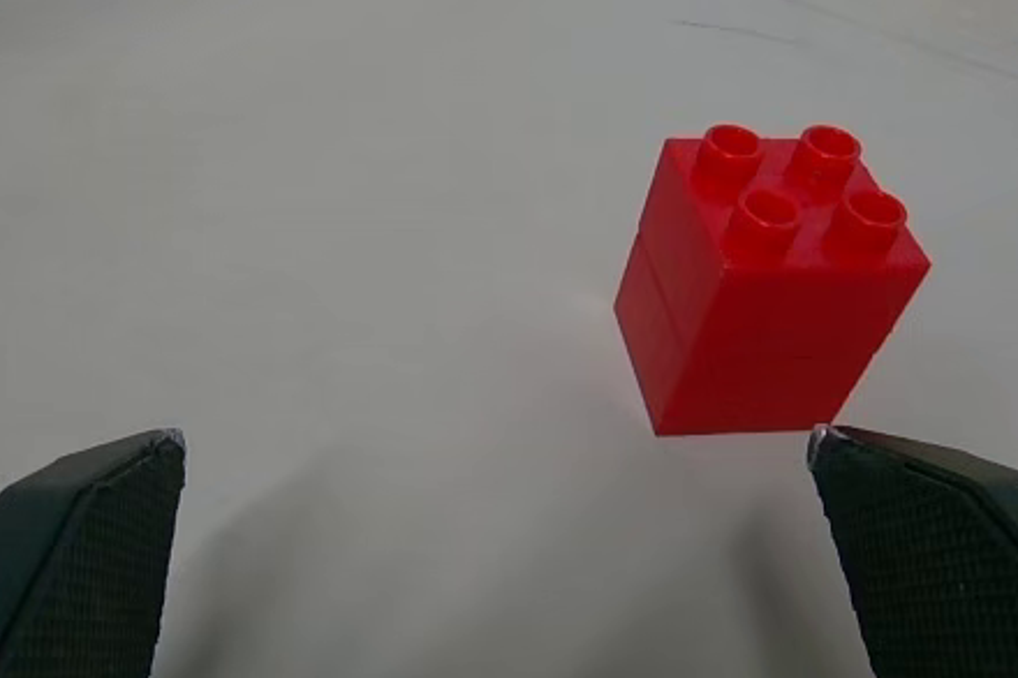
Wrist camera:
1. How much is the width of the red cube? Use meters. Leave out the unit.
0.045
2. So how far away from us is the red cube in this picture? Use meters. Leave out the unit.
0.113
